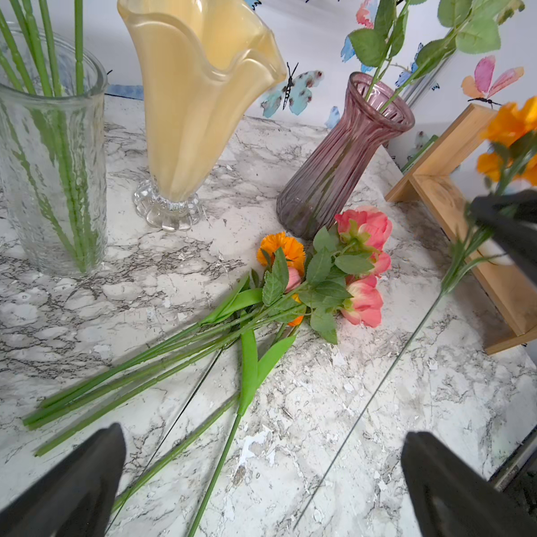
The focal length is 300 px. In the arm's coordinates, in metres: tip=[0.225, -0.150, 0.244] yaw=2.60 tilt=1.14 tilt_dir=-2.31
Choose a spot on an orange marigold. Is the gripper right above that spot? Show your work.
Orange marigold: pixel (536, 134)
Where the gripper would land: (157, 487)
Gap right in the picture ~ 0.189 m
Gap up in the picture ~ 0.192 m
Picture right, in the arm's axes = (cos(yaw), sin(yaw)) = (cos(2.60), sin(2.60)) = (-0.857, 0.516)
Picture up, in the arm's axes = (-sin(yaw), cos(yaw)) = (-0.516, -0.857)
Move = gap right * picture right + gap up * picture up = 0.189 * (-0.857, 0.516) + 0.192 * (-0.516, -0.857) = (-0.261, -0.067) m
Target = tip + move = (0.225, -0.150) + (-0.261, -0.067) = (-0.036, -0.217) m
Distance to move = sqrt((-0.261)**2 + (-0.067)**2) = 0.269 m
Lined up (within 0.02 m)? 0.269 >= 0.02, so no
